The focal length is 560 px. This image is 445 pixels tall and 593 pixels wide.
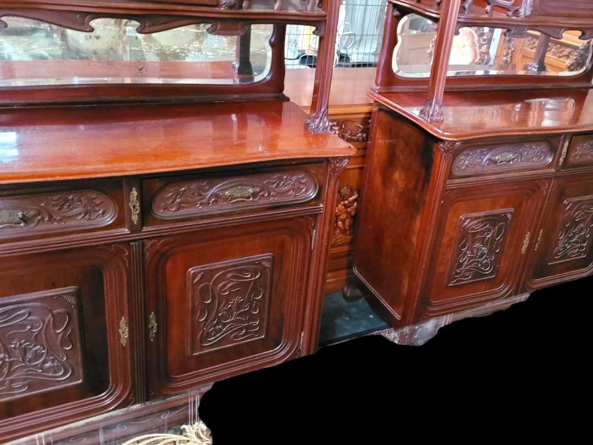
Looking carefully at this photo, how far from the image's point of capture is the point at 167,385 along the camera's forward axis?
68.4 inches

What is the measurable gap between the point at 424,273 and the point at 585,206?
76 cm

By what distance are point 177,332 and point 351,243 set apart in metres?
0.95

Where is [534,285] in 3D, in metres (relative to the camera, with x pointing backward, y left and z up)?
(-2.29, -0.99, -0.26)

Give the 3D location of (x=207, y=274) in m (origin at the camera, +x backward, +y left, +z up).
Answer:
(-1.61, 0.25, -0.15)

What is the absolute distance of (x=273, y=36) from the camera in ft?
5.98

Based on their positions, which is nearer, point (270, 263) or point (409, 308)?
point (270, 263)

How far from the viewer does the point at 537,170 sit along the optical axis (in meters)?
1.96

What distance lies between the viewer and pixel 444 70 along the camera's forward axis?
174cm

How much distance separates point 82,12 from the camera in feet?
4.34

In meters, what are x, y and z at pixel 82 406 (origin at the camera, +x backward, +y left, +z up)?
(-1.63, 0.60, -0.52)

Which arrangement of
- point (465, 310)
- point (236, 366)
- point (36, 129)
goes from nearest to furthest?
point (36, 129) < point (236, 366) < point (465, 310)

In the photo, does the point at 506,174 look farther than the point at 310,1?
Yes

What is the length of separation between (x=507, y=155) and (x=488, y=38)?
71cm

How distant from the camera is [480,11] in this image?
179 cm

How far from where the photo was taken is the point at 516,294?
2286 mm

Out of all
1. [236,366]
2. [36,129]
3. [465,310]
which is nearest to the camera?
[36,129]

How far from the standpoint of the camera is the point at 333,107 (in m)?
2.04

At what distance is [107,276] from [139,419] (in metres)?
0.54

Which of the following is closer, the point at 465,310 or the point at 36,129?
the point at 36,129

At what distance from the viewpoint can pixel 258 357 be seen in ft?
6.07

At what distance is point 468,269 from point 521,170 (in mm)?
424

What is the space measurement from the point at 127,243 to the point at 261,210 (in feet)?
1.18
